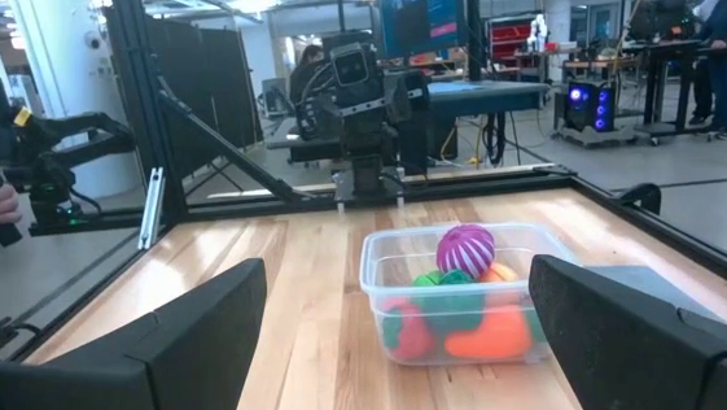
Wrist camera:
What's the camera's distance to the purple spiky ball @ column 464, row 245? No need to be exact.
0.4 meters.

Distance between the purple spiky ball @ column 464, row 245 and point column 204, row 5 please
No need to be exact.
4.7 meters.

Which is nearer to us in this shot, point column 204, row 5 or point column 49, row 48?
Point column 49, row 48.

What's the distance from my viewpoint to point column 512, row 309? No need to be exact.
0.3 meters.

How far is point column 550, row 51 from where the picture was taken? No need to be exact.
4.5 meters.

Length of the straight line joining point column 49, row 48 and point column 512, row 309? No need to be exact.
4.1 meters.

